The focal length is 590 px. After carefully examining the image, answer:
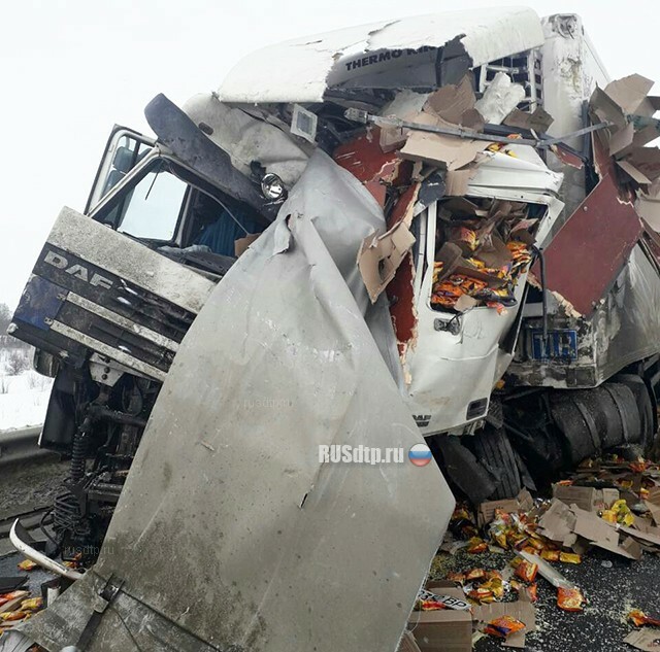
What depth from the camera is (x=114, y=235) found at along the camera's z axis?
2793mm

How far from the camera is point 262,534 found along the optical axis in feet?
6.63

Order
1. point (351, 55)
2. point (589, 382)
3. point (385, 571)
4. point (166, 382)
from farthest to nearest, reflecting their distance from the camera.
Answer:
point (589, 382) > point (351, 55) > point (166, 382) > point (385, 571)

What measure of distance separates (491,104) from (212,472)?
2713mm

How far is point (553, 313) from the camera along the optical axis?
4.05m

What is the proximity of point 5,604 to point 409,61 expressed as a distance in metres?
3.42

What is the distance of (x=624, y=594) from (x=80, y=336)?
2975mm

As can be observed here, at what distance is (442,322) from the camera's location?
9.50ft

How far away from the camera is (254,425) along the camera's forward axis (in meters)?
2.15

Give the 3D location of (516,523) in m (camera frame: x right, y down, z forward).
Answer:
(1.15, 1.22, 3.61)

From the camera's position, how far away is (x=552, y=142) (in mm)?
3600

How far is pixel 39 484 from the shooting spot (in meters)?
4.41

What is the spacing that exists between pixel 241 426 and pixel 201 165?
5.60 feet

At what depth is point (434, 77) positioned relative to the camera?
3.13 metres

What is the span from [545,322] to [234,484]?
228 centimetres

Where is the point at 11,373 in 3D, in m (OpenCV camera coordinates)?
(-10.01, 1.49, 18.44)

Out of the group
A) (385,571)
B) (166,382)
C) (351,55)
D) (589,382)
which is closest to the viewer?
(385,571)

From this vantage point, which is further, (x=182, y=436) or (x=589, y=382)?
(x=589, y=382)

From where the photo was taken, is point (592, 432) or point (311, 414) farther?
point (592, 432)

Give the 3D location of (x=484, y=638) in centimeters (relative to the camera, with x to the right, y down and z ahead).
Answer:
(69, 140, 262)

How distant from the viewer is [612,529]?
3418mm

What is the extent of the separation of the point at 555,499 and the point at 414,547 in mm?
2262

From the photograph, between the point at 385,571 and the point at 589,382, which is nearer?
the point at 385,571
